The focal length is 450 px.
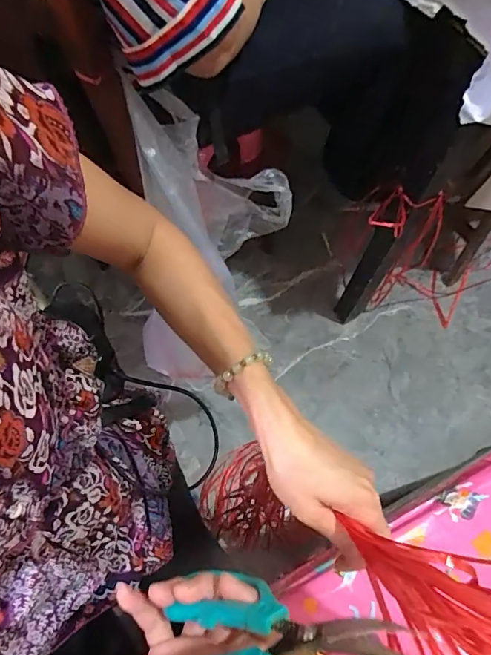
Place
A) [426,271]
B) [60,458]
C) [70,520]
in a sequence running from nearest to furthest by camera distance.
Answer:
[60,458]
[70,520]
[426,271]

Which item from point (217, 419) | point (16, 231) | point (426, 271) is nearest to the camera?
point (16, 231)

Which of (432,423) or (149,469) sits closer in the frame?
(149,469)

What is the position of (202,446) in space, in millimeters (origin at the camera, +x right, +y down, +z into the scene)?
(-121, 340, 1195)

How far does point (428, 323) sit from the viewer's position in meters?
1.364

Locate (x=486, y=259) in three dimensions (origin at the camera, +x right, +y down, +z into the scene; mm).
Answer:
(714, -179, 1458)

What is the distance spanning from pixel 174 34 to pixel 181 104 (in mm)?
165

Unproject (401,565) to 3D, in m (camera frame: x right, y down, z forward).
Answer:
(0.095, 0.147, 0.259)

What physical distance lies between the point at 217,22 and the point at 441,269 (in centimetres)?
108.5

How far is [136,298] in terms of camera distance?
1.335 metres

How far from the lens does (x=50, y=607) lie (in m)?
0.482

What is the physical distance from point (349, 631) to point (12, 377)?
0.240 meters

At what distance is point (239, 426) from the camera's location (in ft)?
3.898

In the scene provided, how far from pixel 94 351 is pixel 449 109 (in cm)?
63.9

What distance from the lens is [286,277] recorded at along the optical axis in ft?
4.762

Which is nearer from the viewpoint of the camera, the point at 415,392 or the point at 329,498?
the point at 329,498

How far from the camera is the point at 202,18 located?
518 millimetres

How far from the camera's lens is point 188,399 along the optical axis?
1243 millimetres

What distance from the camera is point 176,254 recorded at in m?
0.390

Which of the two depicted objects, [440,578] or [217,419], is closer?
[440,578]

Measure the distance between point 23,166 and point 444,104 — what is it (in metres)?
0.682

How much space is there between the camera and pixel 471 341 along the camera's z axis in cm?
134.7

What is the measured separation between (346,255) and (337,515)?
50.55 inches
